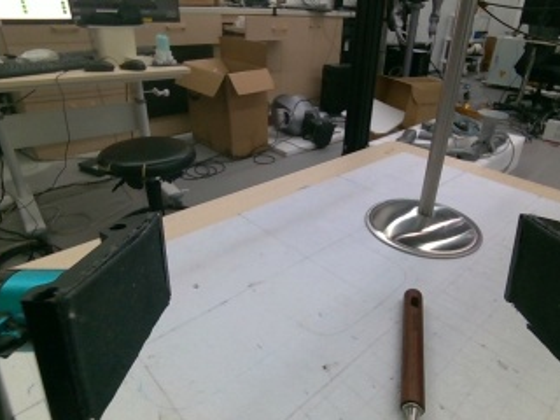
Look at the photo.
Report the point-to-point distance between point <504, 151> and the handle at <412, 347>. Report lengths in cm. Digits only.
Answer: 215.6
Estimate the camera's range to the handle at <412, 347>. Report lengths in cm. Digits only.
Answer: 29.7
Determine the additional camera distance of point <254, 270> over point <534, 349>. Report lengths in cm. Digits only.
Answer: 9.4
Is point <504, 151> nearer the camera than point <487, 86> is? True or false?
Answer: True.
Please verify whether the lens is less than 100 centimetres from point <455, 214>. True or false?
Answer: True.
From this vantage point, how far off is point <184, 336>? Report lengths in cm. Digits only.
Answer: 32.8
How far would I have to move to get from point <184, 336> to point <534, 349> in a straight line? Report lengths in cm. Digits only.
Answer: 30.1
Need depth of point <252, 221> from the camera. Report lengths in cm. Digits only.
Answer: 50.1
